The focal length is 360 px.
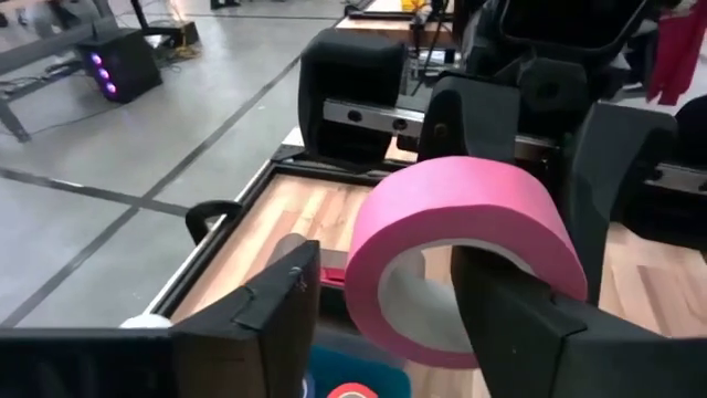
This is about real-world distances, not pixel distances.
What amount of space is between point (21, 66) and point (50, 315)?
2.34 meters

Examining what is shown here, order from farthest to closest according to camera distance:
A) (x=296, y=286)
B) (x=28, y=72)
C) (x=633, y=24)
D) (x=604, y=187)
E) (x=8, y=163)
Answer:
(x=28, y=72), (x=8, y=163), (x=633, y=24), (x=604, y=187), (x=296, y=286)

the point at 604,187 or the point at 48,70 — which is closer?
the point at 604,187

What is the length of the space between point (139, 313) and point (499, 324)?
1766 millimetres

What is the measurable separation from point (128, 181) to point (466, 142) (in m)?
2.60

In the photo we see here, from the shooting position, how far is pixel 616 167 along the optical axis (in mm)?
116

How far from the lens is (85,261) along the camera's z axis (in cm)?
174.9

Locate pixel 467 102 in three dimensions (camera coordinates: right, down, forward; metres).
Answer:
(0.039, -0.035, 0.126)

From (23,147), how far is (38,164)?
13.79 inches

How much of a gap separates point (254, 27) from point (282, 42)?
0.83 metres

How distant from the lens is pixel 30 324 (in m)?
1.49

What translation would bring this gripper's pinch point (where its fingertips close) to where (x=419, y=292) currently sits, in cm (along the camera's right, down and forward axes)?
(1.1, 1.1, 0.8)

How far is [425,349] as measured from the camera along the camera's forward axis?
0.355ft

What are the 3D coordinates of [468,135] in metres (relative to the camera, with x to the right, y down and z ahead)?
(0.039, -0.023, 0.123)

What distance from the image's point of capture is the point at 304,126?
162 mm

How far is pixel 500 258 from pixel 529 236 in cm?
1.4

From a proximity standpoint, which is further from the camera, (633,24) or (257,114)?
(257,114)

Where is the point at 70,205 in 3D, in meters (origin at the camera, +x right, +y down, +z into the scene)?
(-1.703, 0.018, 2.105)

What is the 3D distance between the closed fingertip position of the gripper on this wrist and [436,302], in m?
0.02

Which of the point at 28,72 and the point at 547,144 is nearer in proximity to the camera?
the point at 547,144

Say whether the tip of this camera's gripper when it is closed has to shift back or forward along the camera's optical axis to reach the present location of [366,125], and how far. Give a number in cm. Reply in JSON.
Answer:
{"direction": "forward", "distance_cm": 4.9}

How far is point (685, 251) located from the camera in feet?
1.82

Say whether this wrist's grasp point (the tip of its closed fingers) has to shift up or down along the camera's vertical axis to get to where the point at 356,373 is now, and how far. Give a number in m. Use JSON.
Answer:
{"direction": "down", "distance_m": 0.166}

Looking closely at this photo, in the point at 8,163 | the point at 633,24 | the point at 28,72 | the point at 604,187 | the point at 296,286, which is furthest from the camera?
the point at 28,72

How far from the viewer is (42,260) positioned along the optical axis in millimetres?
1773

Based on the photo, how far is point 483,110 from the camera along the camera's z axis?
0.410 feet

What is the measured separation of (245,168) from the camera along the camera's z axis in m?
2.32
